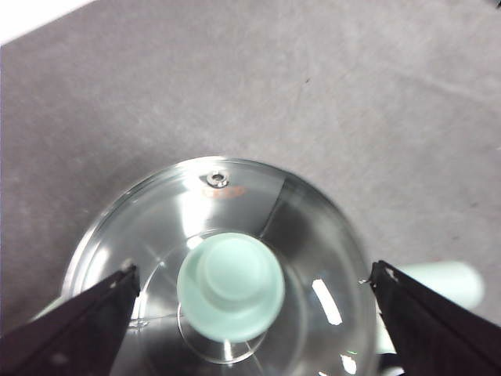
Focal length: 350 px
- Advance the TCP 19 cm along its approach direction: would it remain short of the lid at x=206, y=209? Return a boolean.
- False
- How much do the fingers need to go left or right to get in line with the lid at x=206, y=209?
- 3.3 cm left
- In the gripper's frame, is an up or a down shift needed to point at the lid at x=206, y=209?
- Down
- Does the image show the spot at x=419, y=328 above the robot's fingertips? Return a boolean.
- False
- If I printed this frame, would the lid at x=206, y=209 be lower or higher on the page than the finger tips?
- Higher
